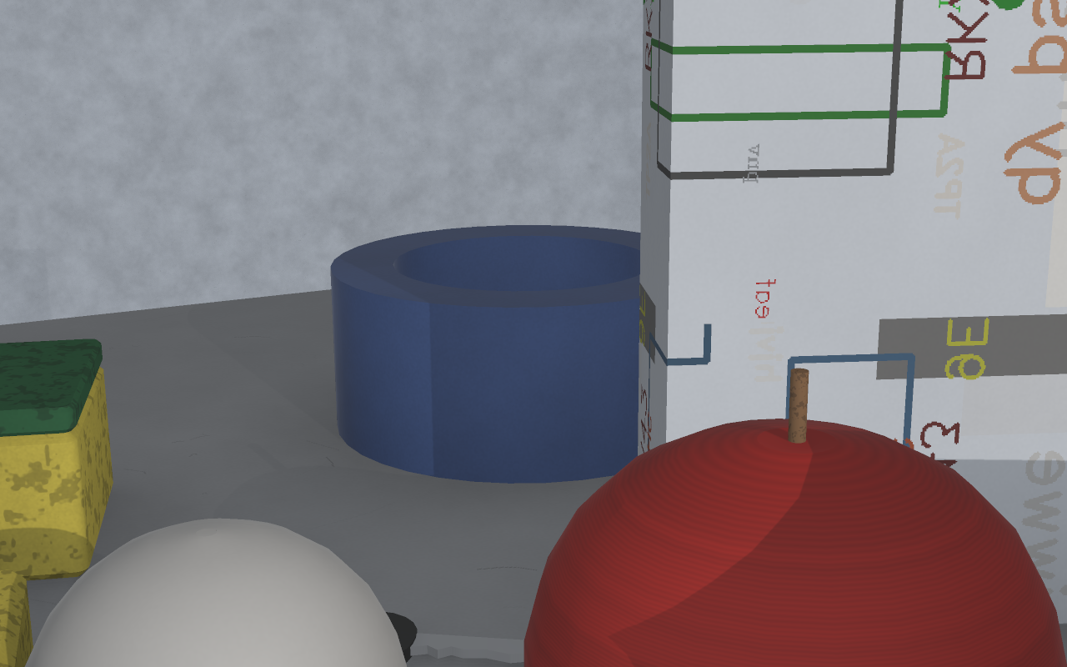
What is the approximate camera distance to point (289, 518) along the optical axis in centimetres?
37.0

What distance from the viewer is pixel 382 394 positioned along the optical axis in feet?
1.318

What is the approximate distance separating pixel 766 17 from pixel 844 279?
0.173 ft

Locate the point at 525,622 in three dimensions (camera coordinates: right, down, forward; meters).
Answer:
(-0.002, 0.061, 0.313)

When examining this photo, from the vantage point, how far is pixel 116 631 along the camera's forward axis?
0.654ft

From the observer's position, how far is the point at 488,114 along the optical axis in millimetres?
2905

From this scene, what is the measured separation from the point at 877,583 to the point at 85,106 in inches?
107.58

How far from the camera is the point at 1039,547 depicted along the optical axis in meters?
0.304

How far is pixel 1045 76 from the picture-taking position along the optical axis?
0.279m

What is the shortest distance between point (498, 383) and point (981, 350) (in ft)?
0.445

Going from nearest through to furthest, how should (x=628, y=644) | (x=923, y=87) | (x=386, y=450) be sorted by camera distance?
(x=628, y=644) < (x=923, y=87) < (x=386, y=450)

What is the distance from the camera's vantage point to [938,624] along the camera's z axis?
18.4 cm

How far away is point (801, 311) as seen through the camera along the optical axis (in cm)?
28.7

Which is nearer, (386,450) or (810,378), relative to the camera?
(810,378)

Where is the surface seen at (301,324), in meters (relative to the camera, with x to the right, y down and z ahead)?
(-0.087, -0.003, 0.555)

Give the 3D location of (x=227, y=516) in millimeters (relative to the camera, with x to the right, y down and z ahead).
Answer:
(-77, 46, 371)

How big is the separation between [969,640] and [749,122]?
0.121 metres

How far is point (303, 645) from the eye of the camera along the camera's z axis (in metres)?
0.202

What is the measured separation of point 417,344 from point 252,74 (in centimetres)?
249.7

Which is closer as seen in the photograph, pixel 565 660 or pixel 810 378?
pixel 565 660

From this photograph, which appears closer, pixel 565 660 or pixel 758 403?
pixel 565 660

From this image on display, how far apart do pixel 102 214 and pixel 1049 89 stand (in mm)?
2677

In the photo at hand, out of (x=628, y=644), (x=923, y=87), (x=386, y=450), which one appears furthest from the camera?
(x=386, y=450)
